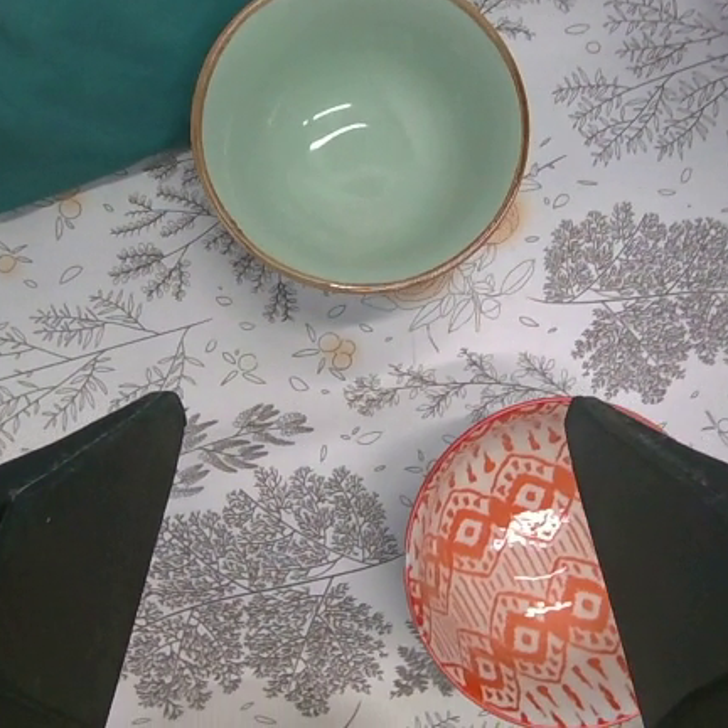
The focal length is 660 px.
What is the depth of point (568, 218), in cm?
29.8
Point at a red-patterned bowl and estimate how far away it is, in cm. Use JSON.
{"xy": [506, 592], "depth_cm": 27.4}
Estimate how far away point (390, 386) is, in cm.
29.2
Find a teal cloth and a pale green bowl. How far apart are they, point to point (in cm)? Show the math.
Teal cloth: pixel (58, 37), depth ≈ 25.8 cm
Pale green bowl: pixel (361, 113), depth ≈ 27.0 cm
Gap across the image ≈ 12.3 cm
Depth gap = 27.0 − 25.8 = 1.2 cm
Total distance = √(gap across the image² + depth gap²) = √(12.3² + 1.2²) = 12.4 cm
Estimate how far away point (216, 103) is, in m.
0.238
